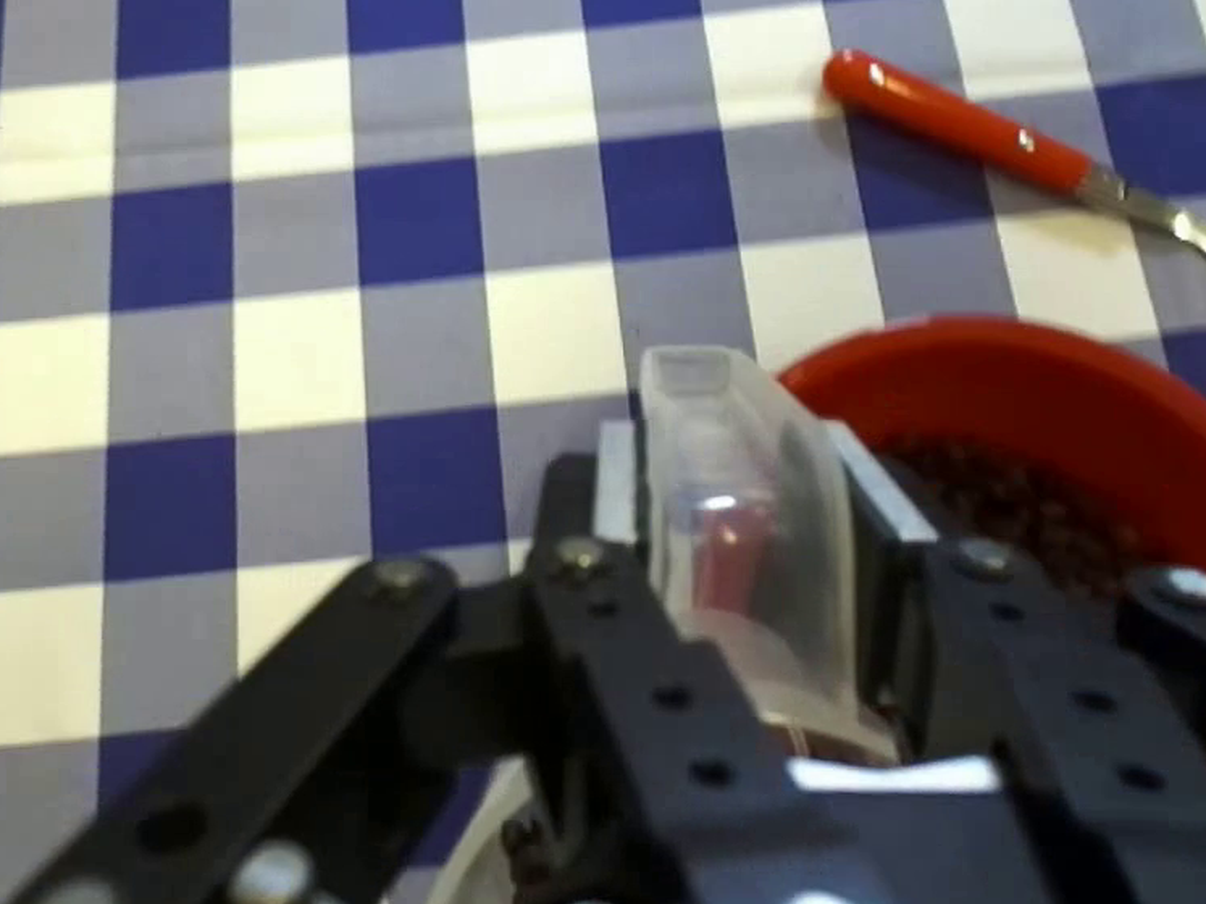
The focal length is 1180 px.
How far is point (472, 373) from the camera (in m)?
0.37
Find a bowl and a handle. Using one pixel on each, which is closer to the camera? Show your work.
Bowl: pixel (995, 381), depth ≈ 32.0 cm
Handle: pixel (866, 83), depth ≈ 37.8 cm
Comparison: 32.0 < 37.8
Closer to the camera: bowl
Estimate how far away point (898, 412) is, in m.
0.33
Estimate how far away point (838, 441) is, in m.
0.16
